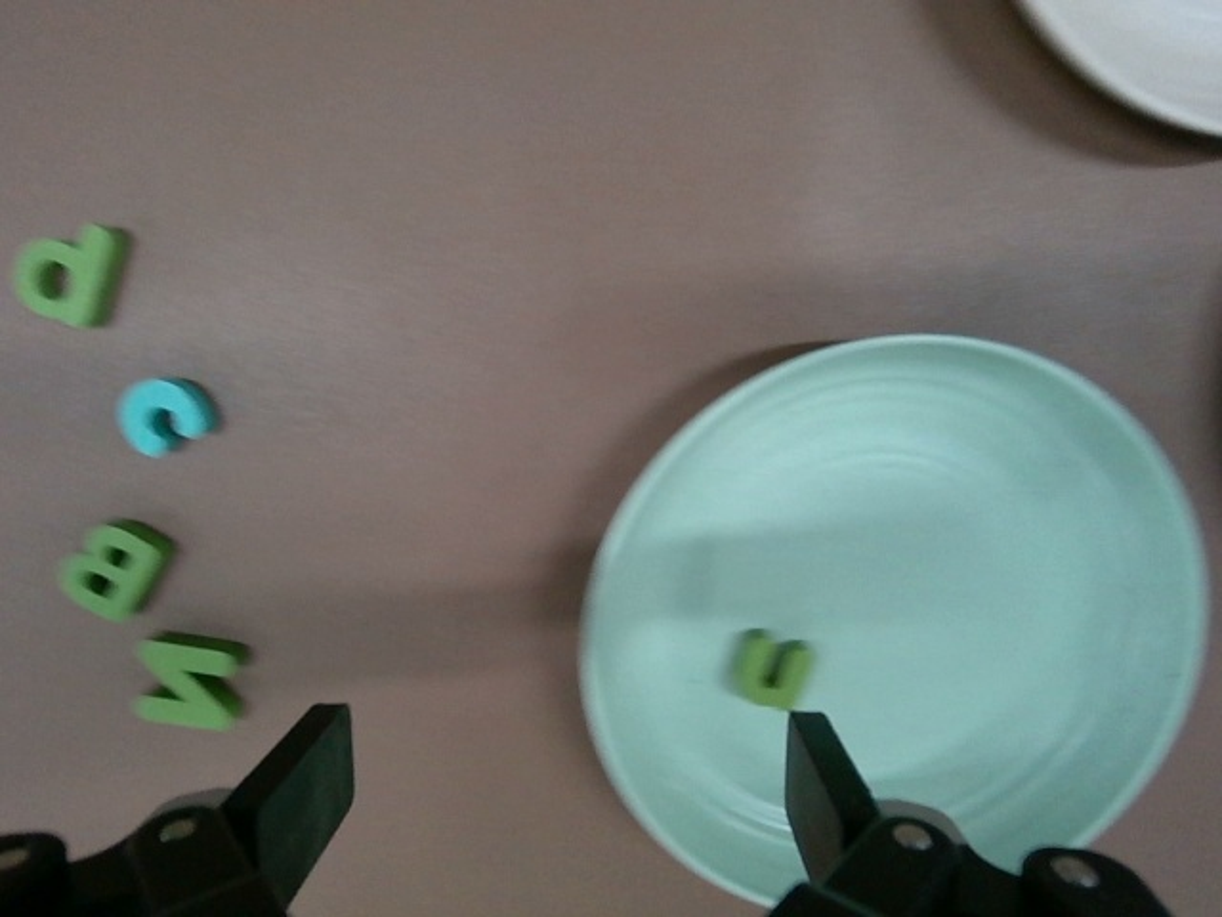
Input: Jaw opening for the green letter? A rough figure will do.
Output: 26 millimeters.
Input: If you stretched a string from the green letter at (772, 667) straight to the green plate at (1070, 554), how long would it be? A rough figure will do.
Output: 106 millimeters.
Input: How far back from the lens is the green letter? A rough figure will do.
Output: 251 millimeters.
